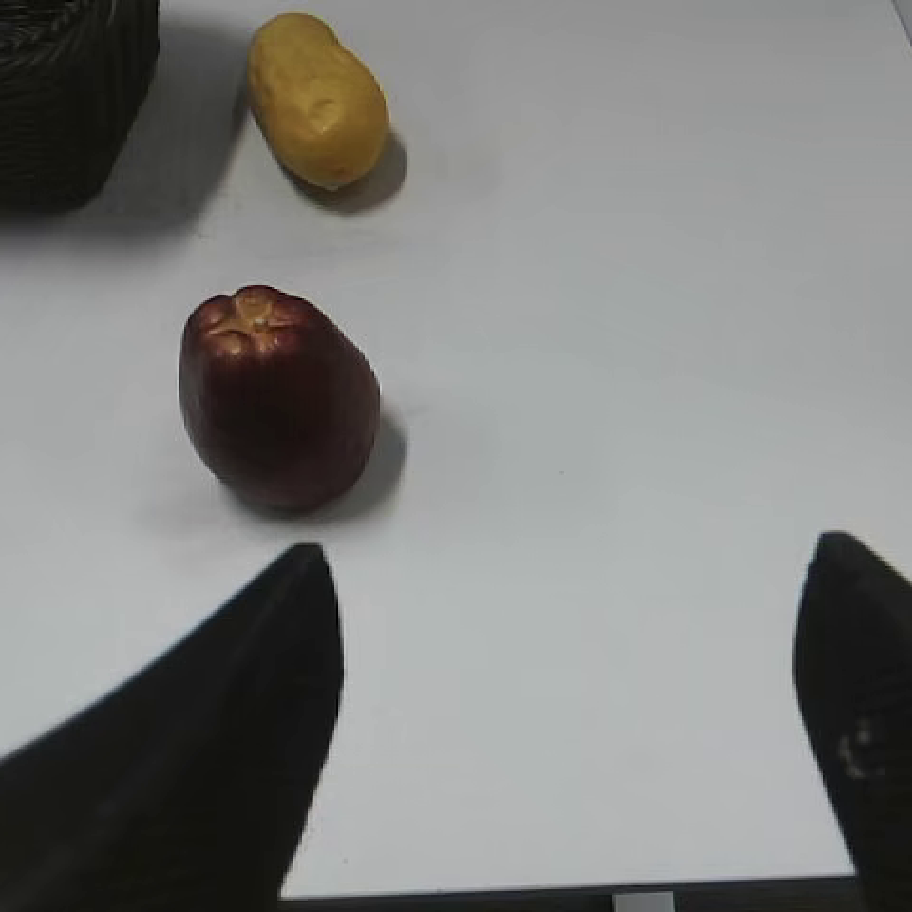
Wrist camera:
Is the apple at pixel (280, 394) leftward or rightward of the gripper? Left.
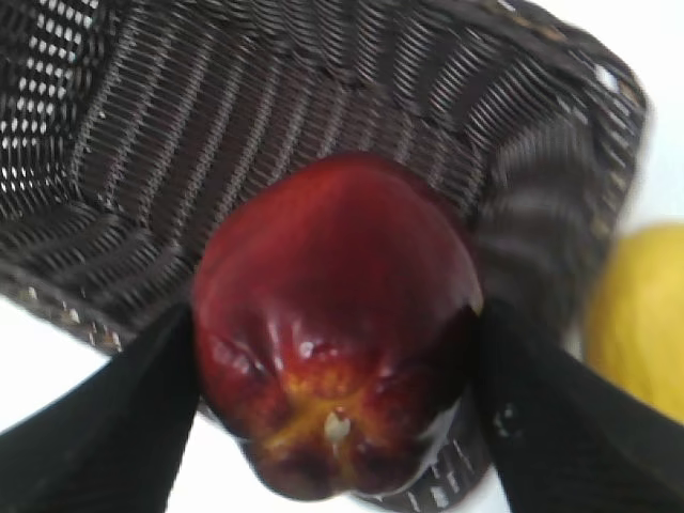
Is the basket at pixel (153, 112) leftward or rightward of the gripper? Left.
